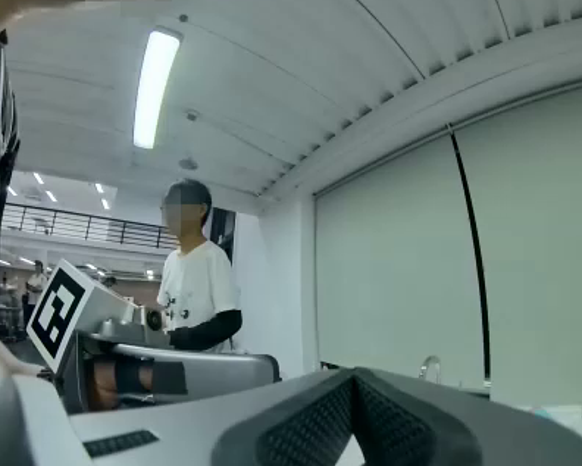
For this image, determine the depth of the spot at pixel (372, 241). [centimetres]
Depth: 196.9 cm.

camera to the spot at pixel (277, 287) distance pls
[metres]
Somewhere near 2.970 m.

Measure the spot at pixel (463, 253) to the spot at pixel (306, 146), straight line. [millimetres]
Roughly 1965 mm.

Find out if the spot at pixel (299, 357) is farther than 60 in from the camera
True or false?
True.

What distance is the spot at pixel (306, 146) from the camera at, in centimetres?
Estimated at 248.7 cm.

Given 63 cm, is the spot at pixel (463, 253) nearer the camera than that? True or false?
False.

